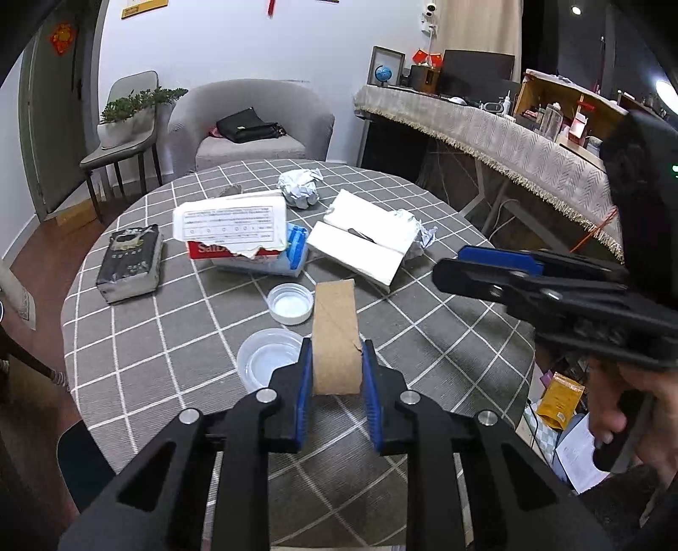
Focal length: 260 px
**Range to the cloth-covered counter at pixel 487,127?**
around 67.4 cm

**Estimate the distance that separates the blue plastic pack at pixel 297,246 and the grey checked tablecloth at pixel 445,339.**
around 13.6 cm

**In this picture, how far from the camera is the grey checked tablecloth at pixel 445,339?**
around 18.0 cm

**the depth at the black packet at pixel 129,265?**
around 15.3 cm

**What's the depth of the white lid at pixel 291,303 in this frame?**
around 17.9 cm

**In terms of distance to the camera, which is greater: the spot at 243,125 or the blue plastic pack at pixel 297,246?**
the spot at 243,125

